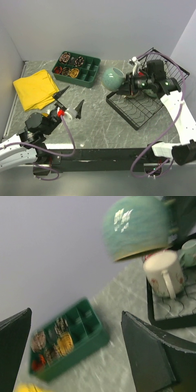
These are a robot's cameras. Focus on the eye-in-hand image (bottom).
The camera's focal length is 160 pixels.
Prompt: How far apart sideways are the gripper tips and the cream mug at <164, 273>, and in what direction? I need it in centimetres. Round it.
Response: Roughly 24 centimetres to the right.

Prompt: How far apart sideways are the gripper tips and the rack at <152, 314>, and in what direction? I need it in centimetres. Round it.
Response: Roughly 21 centimetres to the right.

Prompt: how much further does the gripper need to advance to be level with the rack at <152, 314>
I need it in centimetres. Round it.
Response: 18 centimetres in the pointing direction.

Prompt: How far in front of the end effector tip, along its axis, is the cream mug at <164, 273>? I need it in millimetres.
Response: Approx. 261 millimetres.

